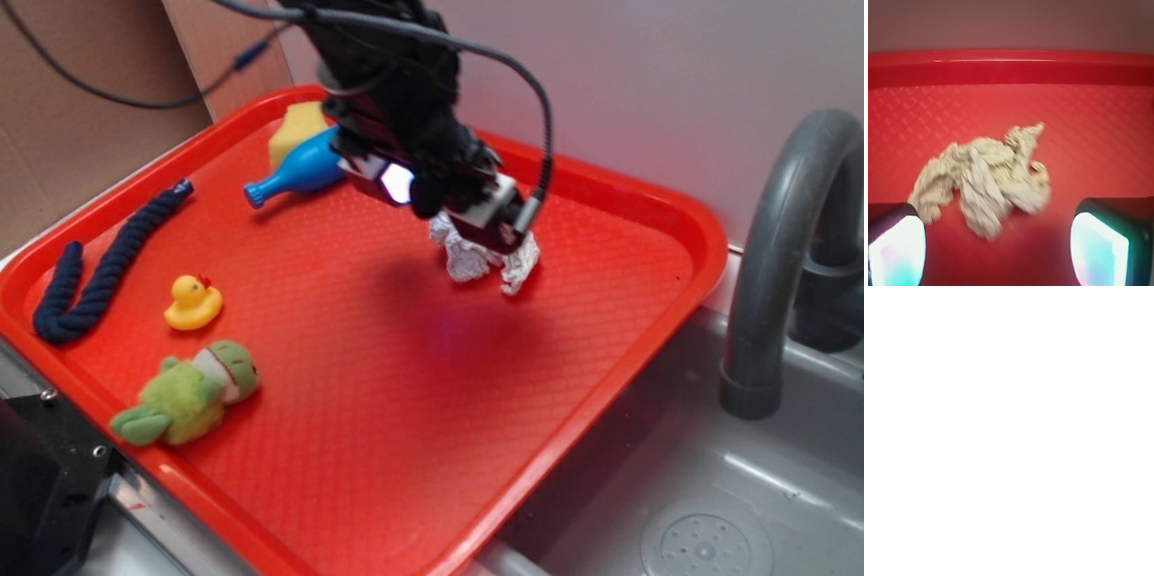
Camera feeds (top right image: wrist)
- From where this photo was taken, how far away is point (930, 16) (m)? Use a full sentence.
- Relative to the camera, point (930, 16) sits at a depth of 0.111 meters.
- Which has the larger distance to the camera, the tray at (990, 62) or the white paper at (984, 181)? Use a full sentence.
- Out of the tray at (990, 62) and the white paper at (984, 181), the one further from the camera is the tray.
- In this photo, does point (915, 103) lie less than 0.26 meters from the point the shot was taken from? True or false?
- True.
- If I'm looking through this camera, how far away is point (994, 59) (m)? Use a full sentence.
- The distance from the camera to point (994, 59) is 0.133 meters.
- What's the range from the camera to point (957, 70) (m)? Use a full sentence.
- Relative to the camera, point (957, 70) sits at a depth of 0.134 meters.
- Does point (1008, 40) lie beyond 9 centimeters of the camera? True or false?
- True.
